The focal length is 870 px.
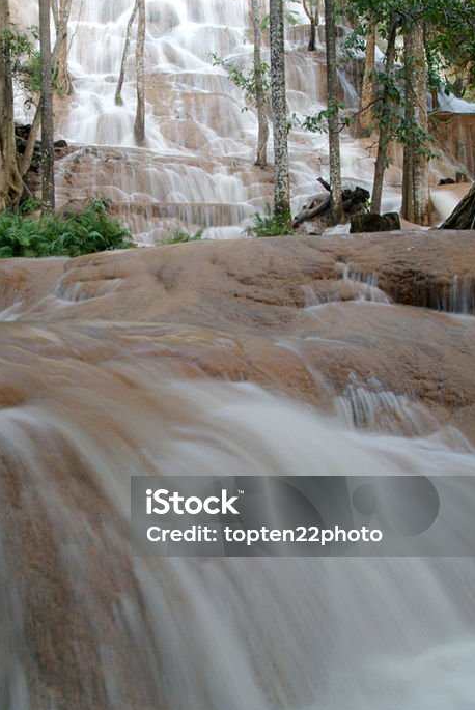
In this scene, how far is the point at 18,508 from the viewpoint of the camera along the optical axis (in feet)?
10.1

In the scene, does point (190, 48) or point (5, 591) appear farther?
point (190, 48)

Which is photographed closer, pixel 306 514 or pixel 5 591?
pixel 5 591

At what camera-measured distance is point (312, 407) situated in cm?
478

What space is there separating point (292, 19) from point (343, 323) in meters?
22.0

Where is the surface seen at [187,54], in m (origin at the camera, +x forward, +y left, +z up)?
(26.20, 1.53, 9.14)

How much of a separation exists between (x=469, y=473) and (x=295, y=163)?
15.1 m

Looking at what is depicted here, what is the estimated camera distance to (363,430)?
4.85 meters

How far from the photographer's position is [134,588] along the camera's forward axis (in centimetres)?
300

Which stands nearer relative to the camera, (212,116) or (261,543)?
(261,543)

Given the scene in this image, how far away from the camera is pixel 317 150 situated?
785 inches

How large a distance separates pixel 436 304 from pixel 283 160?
641 cm

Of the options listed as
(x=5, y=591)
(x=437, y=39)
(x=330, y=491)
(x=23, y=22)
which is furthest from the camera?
(x=23, y=22)

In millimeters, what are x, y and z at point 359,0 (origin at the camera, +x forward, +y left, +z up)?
(12574, -1764, 5139)

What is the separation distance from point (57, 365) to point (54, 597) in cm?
155

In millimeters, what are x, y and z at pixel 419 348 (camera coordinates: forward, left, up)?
(5413, -1122, 39)

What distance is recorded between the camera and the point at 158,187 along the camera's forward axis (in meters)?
16.6

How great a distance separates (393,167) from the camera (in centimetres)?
2000

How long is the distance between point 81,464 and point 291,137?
1890 cm

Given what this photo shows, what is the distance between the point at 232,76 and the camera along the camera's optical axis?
19834 mm

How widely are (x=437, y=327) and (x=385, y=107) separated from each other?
7.96 m

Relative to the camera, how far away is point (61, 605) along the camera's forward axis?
2854 millimetres

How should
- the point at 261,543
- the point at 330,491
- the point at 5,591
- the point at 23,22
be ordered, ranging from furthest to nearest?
the point at 23,22 → the point at 330,491 → the point at 261,543 → the point at 5,591
